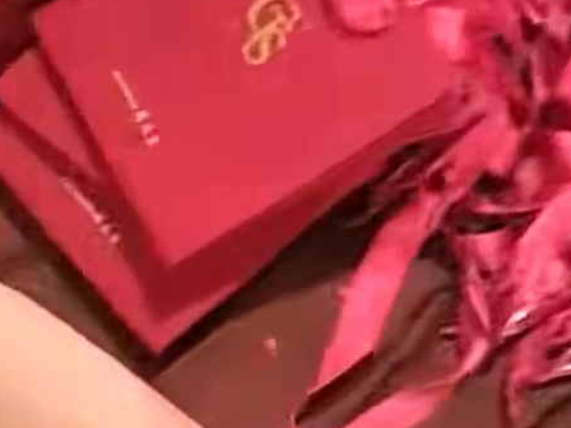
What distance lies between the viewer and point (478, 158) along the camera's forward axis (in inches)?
16.76

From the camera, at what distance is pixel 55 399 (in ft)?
0.908

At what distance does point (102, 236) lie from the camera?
40.8cm

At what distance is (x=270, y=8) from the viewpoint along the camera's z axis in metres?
0.387

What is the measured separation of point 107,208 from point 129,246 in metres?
0.022

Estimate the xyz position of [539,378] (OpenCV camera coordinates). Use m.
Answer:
(0.111, 0.073, 0.412)

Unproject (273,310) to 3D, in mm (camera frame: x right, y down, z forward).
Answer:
(-7, 45, 422)

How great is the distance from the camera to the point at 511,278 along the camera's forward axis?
0.414 meters

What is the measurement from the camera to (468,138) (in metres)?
0.420

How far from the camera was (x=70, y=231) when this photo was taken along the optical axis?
41.8 cm

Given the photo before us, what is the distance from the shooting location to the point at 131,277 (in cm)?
39.5

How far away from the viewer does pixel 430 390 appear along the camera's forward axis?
0.400 metres

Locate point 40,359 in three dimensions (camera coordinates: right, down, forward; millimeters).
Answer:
(-76, 45, 272)

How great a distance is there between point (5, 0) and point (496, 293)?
0.844 feet
